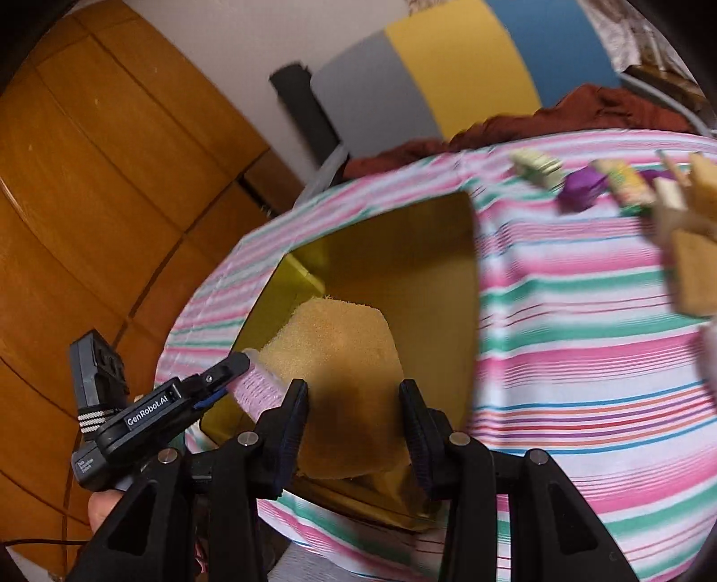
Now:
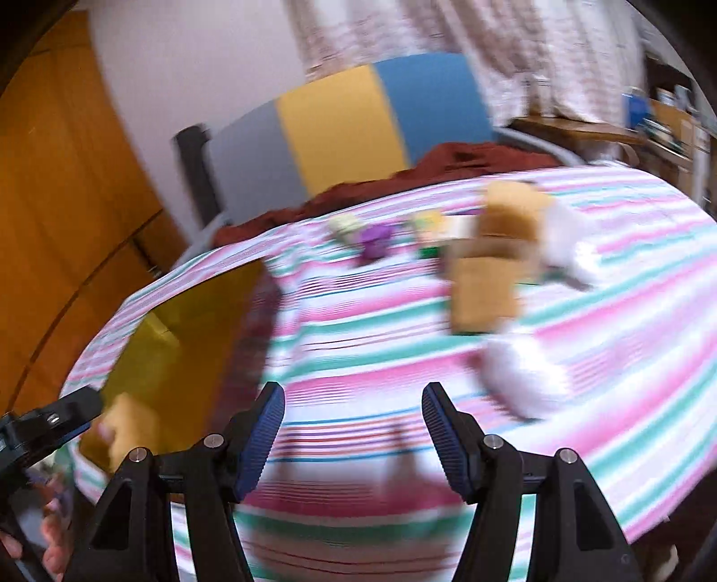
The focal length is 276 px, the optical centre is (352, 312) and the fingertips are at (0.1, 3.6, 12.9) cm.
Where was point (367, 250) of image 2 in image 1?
[576, 197]
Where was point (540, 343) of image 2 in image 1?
out of view
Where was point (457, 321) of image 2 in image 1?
[685, 300]
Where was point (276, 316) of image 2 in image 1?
[480, 263]
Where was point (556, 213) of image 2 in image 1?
out of view
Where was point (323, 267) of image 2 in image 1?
[521, 209]
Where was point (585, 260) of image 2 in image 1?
out of view
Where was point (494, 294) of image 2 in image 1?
[710, 279]
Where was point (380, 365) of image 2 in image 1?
[627, 340]
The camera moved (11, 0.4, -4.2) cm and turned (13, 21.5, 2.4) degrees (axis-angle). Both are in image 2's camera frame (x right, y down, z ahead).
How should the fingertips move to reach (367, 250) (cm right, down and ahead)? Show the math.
Same point in image 1: (576, 197)
Lens distortion: too large to triangulate
Depth ≈ 32.1 cm
Right of the camera ≈ 1.9 cm
Down from the camera ≈ -7.4 cm
From the fingertips = (right, down, depth) − fingertips = (1.9, -7.4, 32.1) − (0.1, 3.6, 12.9) = (1.8, -11.0, 19.2) cm
Would closing now pinch that exact spot? no
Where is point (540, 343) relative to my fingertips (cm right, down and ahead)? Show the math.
Same point in image 1: out of view, so can't triangulate
Depth ≈ 17.8 cm
Right of the camera ≈ 14.7 cm
Down from the camera ≈ 2.4 cm
From the fingertips = (right, down, depth) − fingertips = (14.7, 2.4, 17.8) − (0.1, 3.6, 12.9) = (14.6, -1.2, 4.9) cm
Would closing now pinch that exact spot? no
